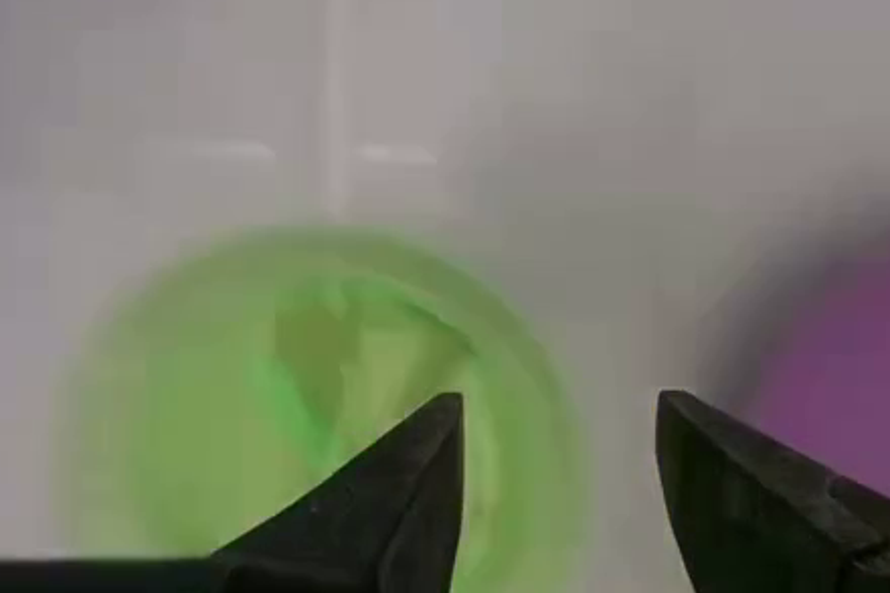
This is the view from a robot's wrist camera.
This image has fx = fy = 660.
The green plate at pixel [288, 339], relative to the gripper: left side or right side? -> left
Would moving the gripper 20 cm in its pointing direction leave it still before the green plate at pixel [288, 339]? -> no
